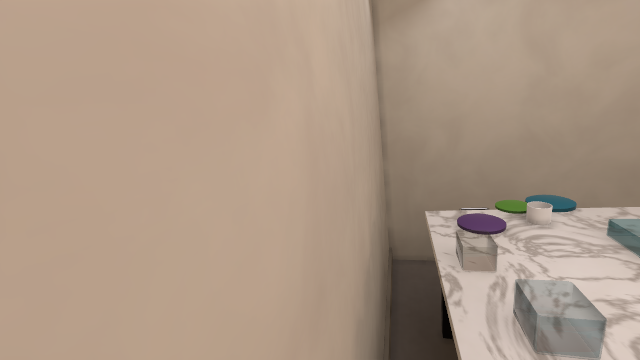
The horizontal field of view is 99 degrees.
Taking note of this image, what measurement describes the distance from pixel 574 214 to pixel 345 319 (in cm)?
131.2

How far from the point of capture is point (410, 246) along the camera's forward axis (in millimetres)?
2327

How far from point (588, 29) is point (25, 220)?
2480mm

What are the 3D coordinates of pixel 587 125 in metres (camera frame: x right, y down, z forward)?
(1.731, -0.353, 1.775)

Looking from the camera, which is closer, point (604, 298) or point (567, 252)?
point (604, 298)

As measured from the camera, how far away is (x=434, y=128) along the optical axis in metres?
2.016

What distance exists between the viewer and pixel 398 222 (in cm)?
229.4

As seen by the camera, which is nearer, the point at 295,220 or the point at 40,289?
the point at 40,289

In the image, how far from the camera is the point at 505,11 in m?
1.717

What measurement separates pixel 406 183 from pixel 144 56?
2.180 meters

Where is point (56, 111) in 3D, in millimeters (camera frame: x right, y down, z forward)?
(-108, -28, 112)

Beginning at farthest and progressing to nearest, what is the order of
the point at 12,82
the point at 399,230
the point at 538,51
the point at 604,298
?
the point at 399,230 > the point at 538,51 > the point at 604,298 > the point at 12,82

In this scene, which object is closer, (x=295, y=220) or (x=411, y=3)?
(x=295, y=220)

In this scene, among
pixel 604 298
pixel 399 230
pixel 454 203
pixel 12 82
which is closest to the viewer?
pixel 12 82

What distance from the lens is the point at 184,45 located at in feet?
0.599

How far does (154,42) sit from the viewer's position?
0.525ft

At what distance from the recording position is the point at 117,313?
5.17 inches

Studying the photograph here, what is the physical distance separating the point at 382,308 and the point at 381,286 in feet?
0.375

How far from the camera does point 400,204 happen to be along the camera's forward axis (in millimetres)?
2245

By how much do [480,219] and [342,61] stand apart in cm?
102.3

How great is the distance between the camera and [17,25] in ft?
0.334

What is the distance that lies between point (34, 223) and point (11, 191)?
0.045 feet

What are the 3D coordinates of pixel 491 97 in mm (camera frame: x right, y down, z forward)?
(1168, -562, 1868)
